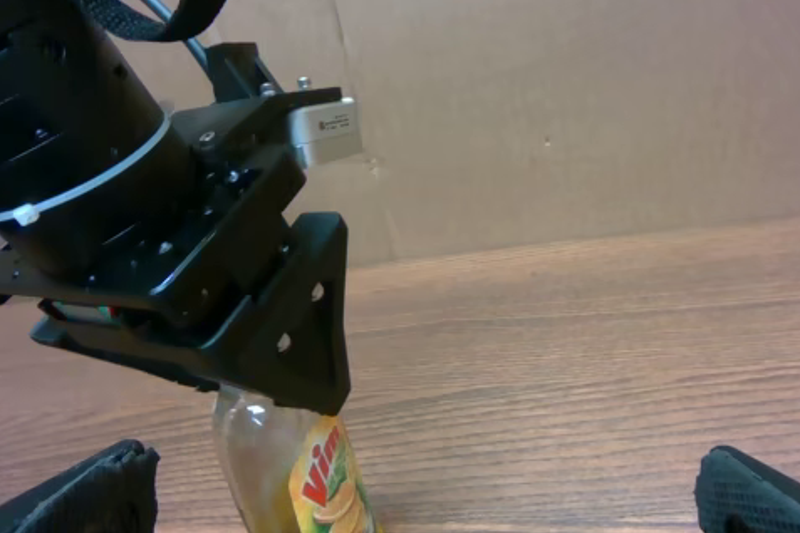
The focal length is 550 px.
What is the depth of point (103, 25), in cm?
14.2
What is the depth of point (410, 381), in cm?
43.6
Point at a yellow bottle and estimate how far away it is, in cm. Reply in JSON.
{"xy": [284, 450], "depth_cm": 20.9}
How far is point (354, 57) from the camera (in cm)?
56.2
